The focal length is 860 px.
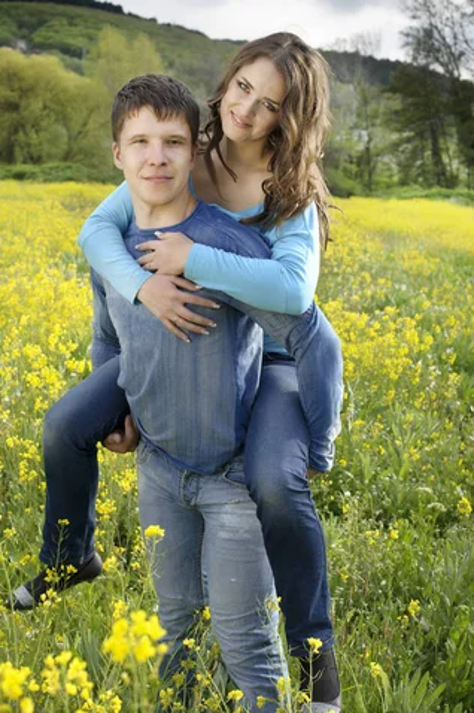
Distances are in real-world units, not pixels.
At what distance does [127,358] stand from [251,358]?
0.31 m

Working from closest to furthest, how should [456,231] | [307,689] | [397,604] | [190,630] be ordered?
[307,689], [190,630], [397,604], [456,231]

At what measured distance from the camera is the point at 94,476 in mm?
2301

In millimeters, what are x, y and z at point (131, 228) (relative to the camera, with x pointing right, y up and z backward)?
(-279, 338, -2293)

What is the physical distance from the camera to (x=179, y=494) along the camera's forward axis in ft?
7.09

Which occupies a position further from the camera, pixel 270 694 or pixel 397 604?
pixel 397 604

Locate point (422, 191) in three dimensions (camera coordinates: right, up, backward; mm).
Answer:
(5883, 5217, -27693)

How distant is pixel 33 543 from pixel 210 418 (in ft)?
4.51

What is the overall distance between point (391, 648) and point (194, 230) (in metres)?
1.45

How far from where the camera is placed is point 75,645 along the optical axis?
230cm

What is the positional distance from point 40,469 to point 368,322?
389 centimetres

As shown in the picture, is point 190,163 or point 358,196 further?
point 358,196

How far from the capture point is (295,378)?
223 cm

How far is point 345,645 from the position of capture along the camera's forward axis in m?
2.60

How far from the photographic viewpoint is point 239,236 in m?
2.17

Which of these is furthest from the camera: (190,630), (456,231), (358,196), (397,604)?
(358,196)

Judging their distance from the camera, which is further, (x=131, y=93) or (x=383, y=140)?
(x=383, y=140)

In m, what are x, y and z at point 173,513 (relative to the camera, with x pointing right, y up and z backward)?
(-0.16, -0.41, -2.20)

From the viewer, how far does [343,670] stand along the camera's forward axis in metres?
2.48

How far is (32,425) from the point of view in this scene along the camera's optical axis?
3829mm

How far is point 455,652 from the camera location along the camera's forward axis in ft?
8.62

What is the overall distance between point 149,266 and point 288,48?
74 cm

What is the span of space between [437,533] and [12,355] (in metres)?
2.39
